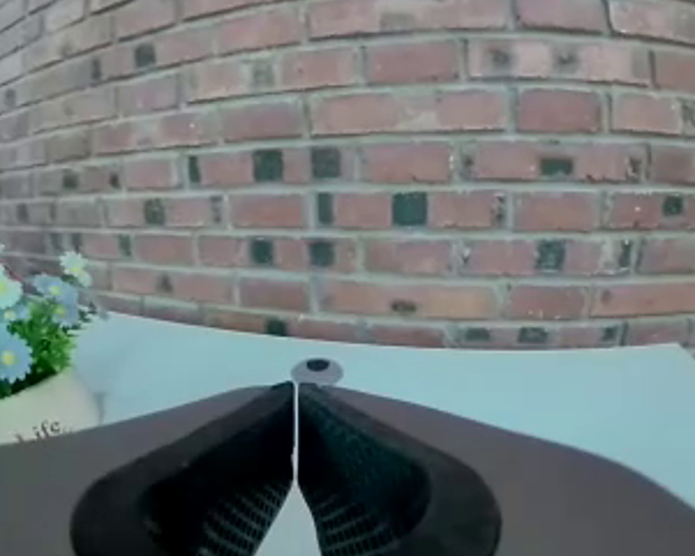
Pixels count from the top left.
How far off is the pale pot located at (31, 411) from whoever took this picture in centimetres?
Somewhere near 21.5 cm.
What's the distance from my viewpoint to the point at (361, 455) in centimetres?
I'd estimate 8.6 cm.
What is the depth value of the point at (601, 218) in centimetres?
About 38.6 cm from the camera.
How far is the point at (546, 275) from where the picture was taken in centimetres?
That's 42.1 cm.
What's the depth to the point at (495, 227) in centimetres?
The camera is 41.0 cm from the point at (495, 227).
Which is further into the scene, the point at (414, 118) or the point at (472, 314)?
The point at (472, 314), it's more distant.
